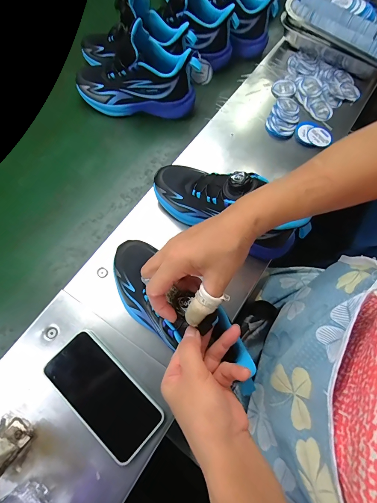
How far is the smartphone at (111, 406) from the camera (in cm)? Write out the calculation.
Opposite edges: (60, 351), (145, 443)
Actual size across the view ≈ 16.2 cm
Apparent size = √((145 - 60)² + (443 - 351)²) = 125 px
Focal length ≈ 260 px
Depth = focal length · actual size / apparent size = 260 · 16.2 / 125 = 33.7 cm
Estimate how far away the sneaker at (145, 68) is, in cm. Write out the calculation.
Opposite edges: (75, 79), (191, 79)
Actual size across the view ≈ 22.2 cm
Apparent size = 191 - 75 = 116 px
Depth = focal length · actual size / apparent size = 260 · 22.2 / 116 = 49.8 cm
